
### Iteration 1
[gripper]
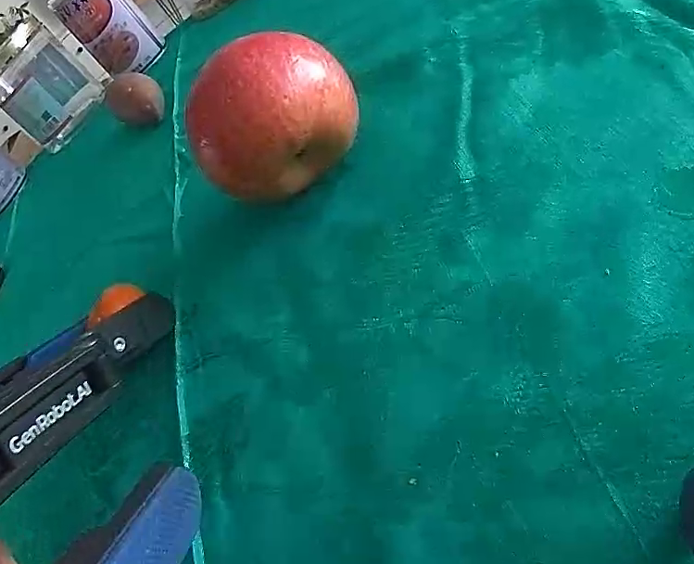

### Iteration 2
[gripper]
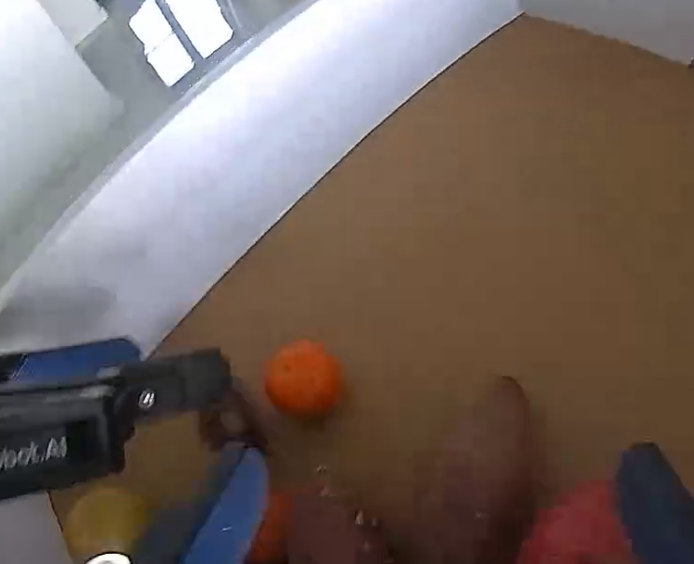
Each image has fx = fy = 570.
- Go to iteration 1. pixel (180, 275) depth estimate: 25.3 centimetres.
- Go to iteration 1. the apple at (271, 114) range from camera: 19.3 centimetres.
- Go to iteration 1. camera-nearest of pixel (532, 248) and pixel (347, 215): Pixel (532, 248).
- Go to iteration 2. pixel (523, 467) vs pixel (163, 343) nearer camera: Pixel (523, 467).
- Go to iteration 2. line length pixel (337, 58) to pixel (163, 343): 19.8 centimetres.
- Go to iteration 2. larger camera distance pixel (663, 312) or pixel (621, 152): Pixel (621, 152).
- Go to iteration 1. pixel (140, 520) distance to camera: 9.3 centimetres.
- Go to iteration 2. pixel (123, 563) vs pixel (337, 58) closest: Pixel (123, 563).
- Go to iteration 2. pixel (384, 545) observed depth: 19.3 centimetres.
